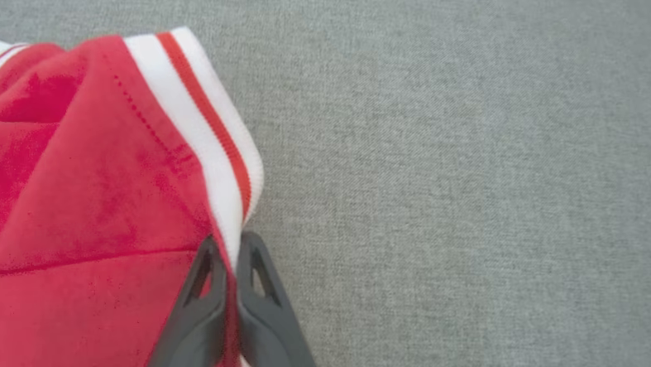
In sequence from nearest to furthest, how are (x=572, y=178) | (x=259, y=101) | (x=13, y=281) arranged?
(x=13, y=281)
(x=259, y=101)
(x=572, y=178)

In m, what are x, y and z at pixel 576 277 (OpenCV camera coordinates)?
(0.097, 0.037, 0.174)

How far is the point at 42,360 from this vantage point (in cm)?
10.9

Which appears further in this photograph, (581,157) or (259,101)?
(581,157)

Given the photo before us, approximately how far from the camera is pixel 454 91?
0.200 meters

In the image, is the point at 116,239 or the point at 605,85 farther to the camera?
the point at 605,85

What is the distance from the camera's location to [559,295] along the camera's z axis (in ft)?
0.555

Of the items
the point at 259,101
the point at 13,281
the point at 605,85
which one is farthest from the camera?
the point at 605,85

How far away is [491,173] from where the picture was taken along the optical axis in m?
0.185

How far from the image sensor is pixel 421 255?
0.530 ft

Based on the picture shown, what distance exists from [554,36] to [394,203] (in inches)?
5.30

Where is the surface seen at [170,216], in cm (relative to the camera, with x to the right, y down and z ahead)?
(-4.9, 1.0, 12.4)

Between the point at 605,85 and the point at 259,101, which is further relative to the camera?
the point at 605,85

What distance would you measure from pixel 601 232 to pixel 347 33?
0.138 m

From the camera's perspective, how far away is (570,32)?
23.8 centimetres

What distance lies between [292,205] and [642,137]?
17.1 cm

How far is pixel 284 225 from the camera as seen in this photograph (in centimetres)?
15.3

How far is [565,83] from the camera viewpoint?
219 millimetres

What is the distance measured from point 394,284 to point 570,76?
14.2cm

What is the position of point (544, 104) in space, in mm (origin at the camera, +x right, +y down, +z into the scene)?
(98, -35, 209)

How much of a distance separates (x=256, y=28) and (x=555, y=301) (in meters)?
0.169

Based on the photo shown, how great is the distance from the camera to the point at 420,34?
0.694 ft
